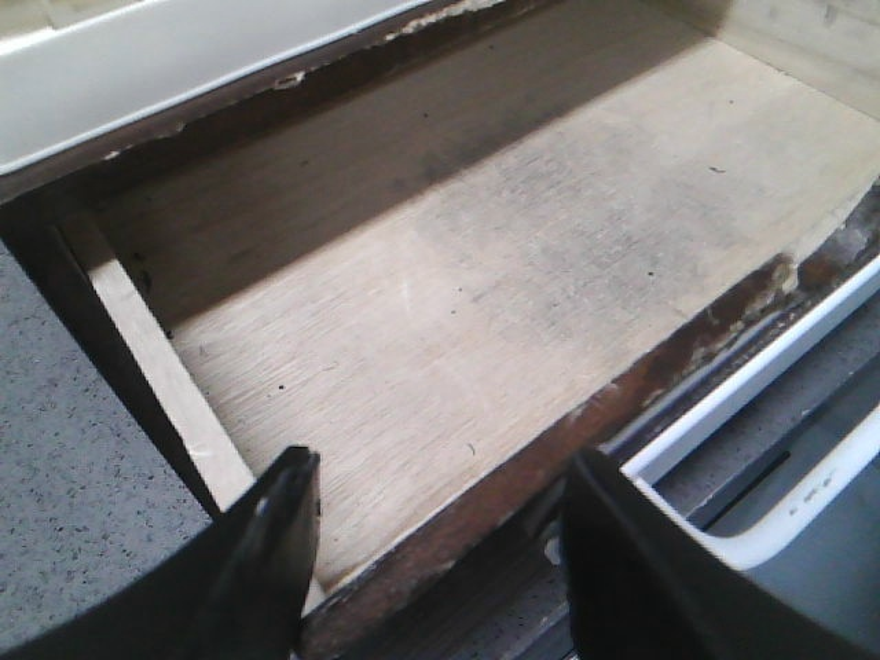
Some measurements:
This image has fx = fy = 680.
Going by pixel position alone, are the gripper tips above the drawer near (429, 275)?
No.
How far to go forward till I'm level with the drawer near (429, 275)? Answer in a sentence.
Looking down the gripper's axis, the fingertips are behind the drawer near (429, 275) by 15.1 cm.
